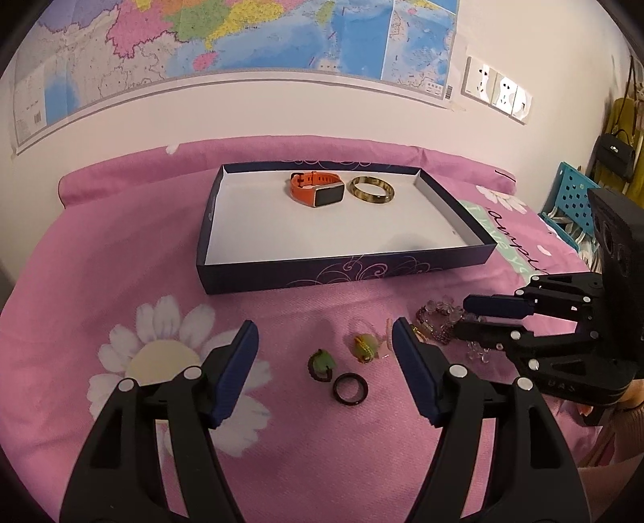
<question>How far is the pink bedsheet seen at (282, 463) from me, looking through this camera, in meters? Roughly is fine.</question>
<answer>It's about 0.10 meters away.</answer>
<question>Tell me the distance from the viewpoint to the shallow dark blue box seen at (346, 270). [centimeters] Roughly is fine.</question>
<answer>Depth: 19 centimeters.</answer>
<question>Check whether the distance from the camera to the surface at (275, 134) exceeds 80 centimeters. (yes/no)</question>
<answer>no</answer>
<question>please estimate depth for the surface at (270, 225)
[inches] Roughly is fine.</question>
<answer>10 inches, roughly.</answer>
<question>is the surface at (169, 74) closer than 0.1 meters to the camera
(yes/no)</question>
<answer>no</answer>
